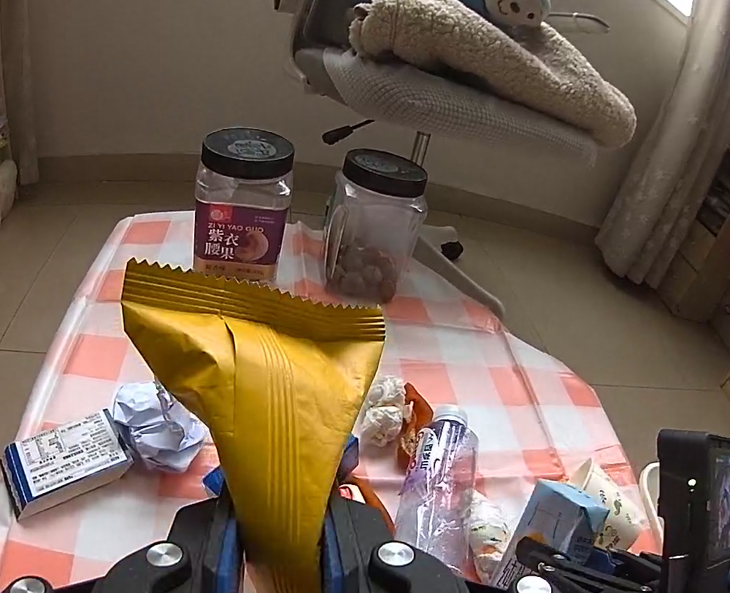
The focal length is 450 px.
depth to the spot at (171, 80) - 107.3 cm
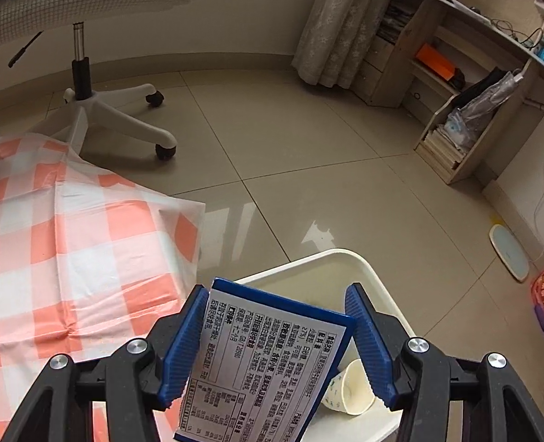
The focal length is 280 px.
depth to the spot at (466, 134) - 93.6 cm
